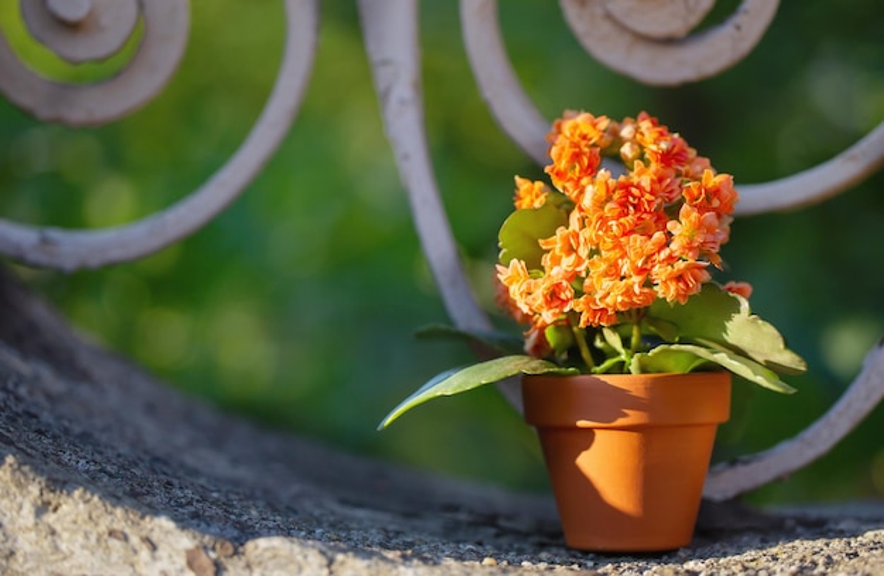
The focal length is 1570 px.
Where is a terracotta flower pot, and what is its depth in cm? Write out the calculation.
Pixel: (627, 453)
Endpoints: (602, 551), (647, 374)
Size in the image = sqrt((647 - 602)^2 + (551 - 374)^2) = 183 px
Physical size ≈ 8.4 cm
Distance = focal length * physical size / size in the image = 1570 * 8.4 / 183 = 72.1 cm
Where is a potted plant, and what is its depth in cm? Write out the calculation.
Pixel: (622, 328)
Endpoints: (613, 120), (630, 548)
Size in the image = sqrt((630 - 613)^2 + (548 - 120)^2) = 428 px
Physical size ≈ 19.7 cm
Distance = focal length * physical size / size in the image = 1570 * 19.7 / 428 = 72.3 cm
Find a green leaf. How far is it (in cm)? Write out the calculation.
Pixel: (473, 380)
Endpoints: (377, 427), (575, 369)
Size in the image = sqrt((575 - 377)^2 + (427 - 369)^2) = 206 px
Physical size ≈ 9.2 cm
Distance = focal length * physical size / size in the image = 1570 * 9.2 / 206 = 70.1 cm
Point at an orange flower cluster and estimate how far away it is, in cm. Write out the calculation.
Pixel: (619, 225)
Endpoints: (517, 318), (695, 151)
Size in the image = sqrt((695 - 517)^2 + (318 - 151)^2) = 244 px
Physical size ≈ 10.9 cm
Distance = focal length * physical size / size in the image = 1570 * 10.9 / 244 = 70.1 cm
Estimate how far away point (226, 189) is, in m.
0.85
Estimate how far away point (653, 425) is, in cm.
71.8
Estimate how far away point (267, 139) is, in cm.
84.9
